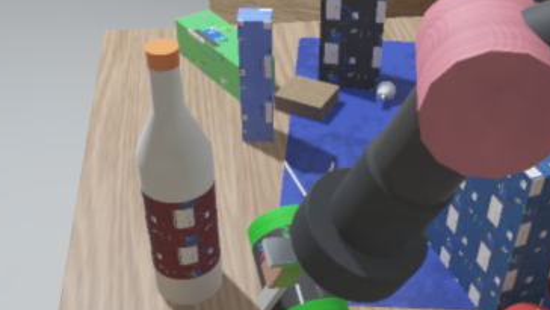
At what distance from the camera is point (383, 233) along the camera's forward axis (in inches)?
14.57

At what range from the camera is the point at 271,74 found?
967 millimetres

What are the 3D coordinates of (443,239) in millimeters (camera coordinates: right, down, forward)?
(201, 101, 813)

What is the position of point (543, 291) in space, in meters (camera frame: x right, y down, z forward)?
(0.294, 0.149, 0.739)

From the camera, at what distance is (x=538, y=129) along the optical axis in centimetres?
28.8

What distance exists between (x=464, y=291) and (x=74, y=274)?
45.4 cm

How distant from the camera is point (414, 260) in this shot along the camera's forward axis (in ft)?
1.314

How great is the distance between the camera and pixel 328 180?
0.416 metres

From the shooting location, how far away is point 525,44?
0.274 meters

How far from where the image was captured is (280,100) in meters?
1.089

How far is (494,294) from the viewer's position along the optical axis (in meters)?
0.725

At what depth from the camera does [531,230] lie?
66.6 cm

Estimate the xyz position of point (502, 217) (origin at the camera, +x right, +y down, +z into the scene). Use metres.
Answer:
(0.229, 0.062, 0.683)
